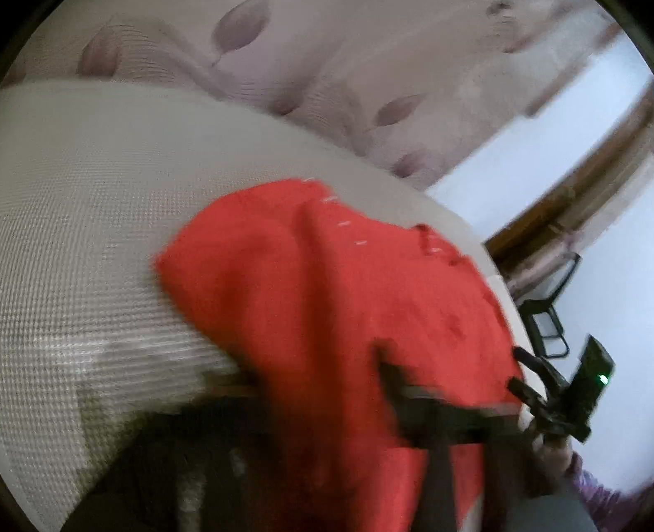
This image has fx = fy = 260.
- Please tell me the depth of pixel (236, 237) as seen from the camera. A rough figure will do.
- 12 cm.
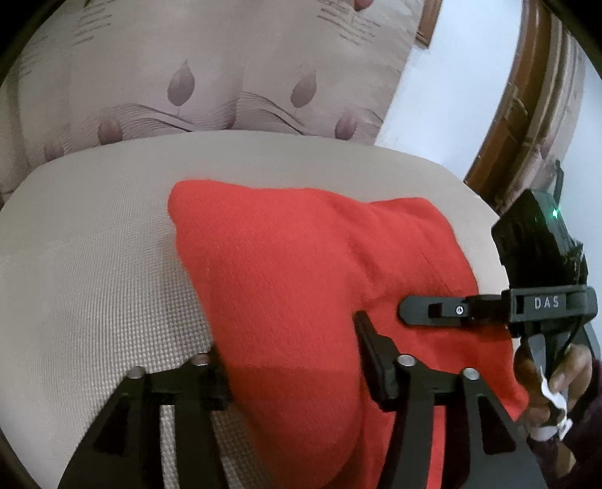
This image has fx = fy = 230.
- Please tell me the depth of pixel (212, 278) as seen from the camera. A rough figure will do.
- 10 cm.
